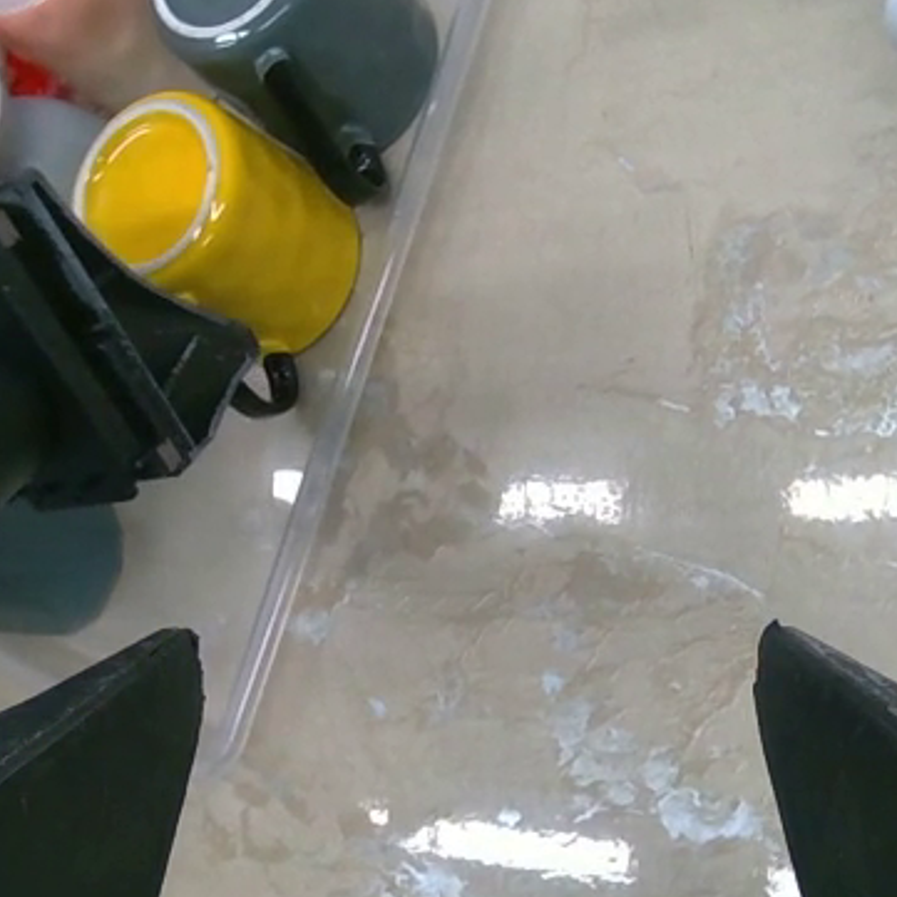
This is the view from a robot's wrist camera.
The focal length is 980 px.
Would rotating the camera to the right push the dark grey mug located at (294, 23) further from the centre of view?
a) no
b) yes
b
Mirror this picture across its vertical midline: is the dark grey mug located at (294, 23) now right or left of centre?
a) right
b) left
a
